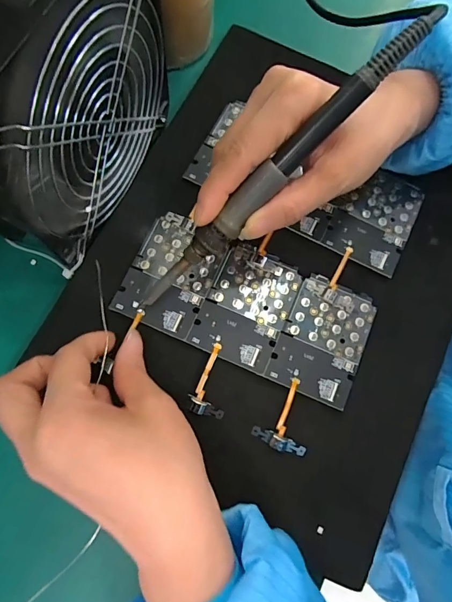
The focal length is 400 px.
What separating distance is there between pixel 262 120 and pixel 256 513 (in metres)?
0.195

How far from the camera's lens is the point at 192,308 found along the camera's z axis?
26.7 cm

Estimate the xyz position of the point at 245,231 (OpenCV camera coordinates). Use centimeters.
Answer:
(1.1, -3.9, 22.0)

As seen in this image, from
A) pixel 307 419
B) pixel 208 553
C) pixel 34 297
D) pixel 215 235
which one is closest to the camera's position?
pixel 208 553

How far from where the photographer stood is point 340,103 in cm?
18.9

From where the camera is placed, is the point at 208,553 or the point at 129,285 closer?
the point at 208,553

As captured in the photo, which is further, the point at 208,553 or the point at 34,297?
the point at 34,297

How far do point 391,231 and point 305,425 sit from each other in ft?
0.503

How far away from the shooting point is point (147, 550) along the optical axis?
0.585 ft

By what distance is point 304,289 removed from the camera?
0.274 metres

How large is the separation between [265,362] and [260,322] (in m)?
0.027

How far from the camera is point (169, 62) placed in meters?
0.318

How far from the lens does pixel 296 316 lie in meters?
0.270

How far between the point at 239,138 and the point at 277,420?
0.557 ft

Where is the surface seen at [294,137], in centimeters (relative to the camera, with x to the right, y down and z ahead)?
(3.5, -8.3, 20.1)

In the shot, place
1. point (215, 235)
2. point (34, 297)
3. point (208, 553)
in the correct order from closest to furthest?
point (208, 553)
point (215, 235)
point (34, 297)

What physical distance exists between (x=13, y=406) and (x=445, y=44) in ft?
0.997

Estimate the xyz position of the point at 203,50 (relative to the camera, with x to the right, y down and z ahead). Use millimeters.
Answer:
(-19, -210, 331)

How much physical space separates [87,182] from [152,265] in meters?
0.067

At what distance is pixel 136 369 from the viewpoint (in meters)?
0.224

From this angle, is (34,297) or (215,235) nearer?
(215,235)

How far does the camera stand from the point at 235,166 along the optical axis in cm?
20.3

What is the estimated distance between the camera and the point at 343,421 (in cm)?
25.5
